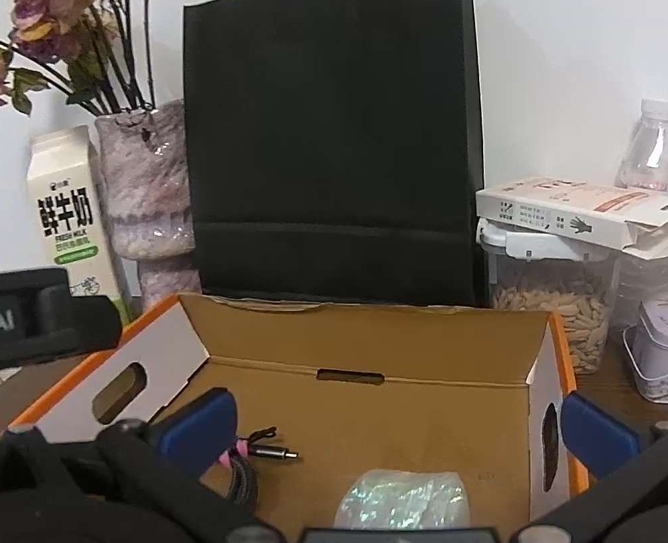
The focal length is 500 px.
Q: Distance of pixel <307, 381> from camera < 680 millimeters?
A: Yes.
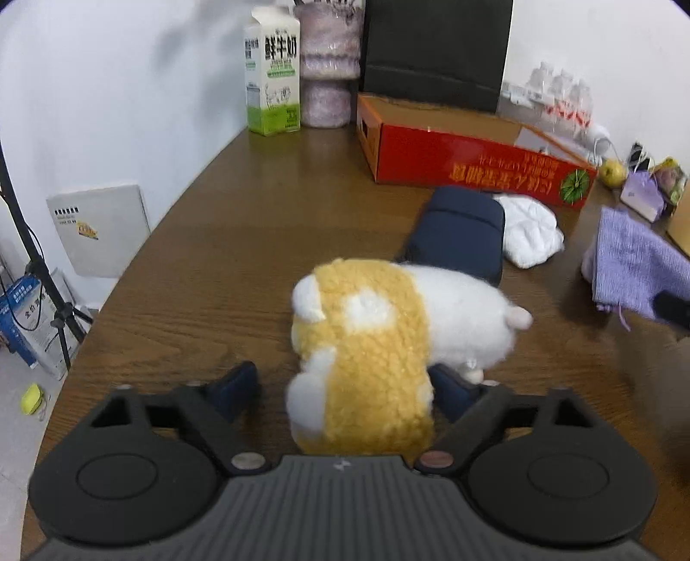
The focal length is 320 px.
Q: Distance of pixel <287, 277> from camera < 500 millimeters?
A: Yes.
